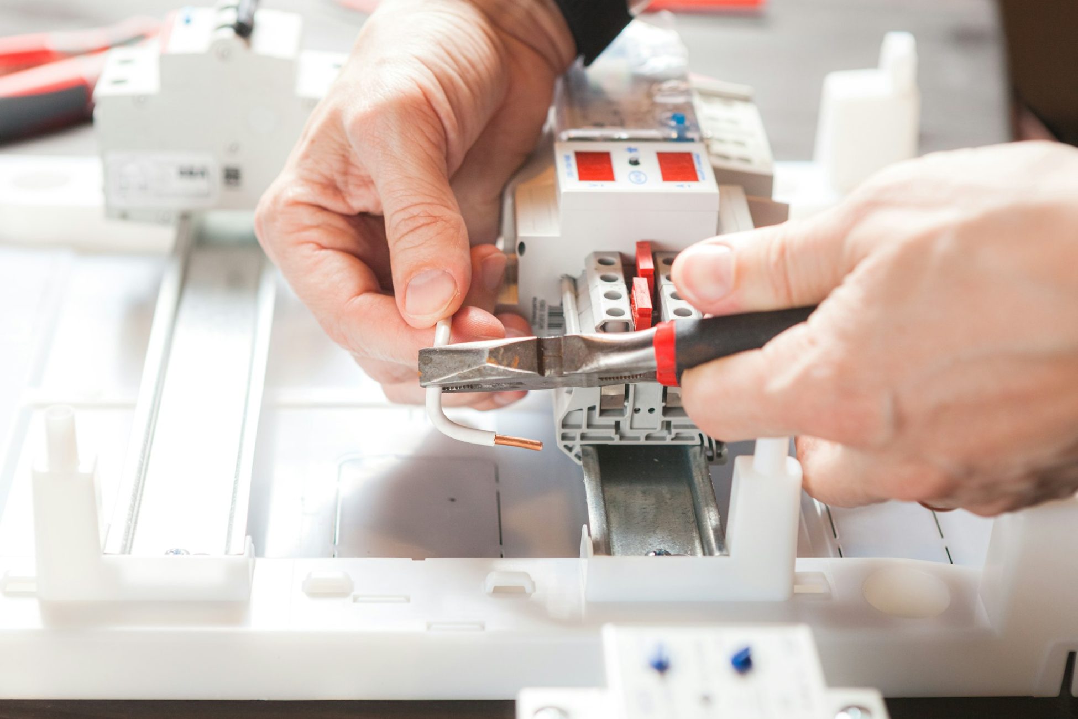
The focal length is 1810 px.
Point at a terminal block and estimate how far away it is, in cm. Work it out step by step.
Position in the image: (623, 400)
Opposite edges: (615, 251), (629, 443)
Apparent size = √((629 - 615)² + (443 - 251)²) = 193 px
Actual size ≈ 5.2 cm
Depth = focal length × actual size / apparent size = 1810 × 5.2 / 193 = 48.8 cm
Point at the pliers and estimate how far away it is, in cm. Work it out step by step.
Position in the image: (601, 356)
Opposite edges: (419, 379), (807, 317)
Apparent size = √((807 - 419)² + (379 - 317)²) = 393 px
Actual size ≈ 9.9 cm
Depth = focal length × actual size / apparent size = 1810 × 9.9 / 393 = 45.6 cm
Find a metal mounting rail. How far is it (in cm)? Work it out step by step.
Position in the image: (199, 398)
Opposite edges: (171, 550), (232, 213)
Apparent size = √((232 - 171)² + (550 - 213)²) = 342 px
Actual size ≈ 10.4 cm
Depth = focal length × actual size / apparent size = 1810 × 10.4 / 342 = 55.0 cm
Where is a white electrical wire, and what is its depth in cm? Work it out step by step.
Position in the image: (461, 429)
Opposite edges: (434, 327), (491, 445)
Apparent size = √((491 - 434)² + (445 - 327)²) = 131 px
Actual size ≈ 3.5 cm
Depth = focal length × actual size / apparent size = 1810 × 3.5 / 131 = 48.4 cm
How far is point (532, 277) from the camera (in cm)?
52.3
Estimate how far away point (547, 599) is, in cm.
48.0
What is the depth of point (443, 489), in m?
0.540
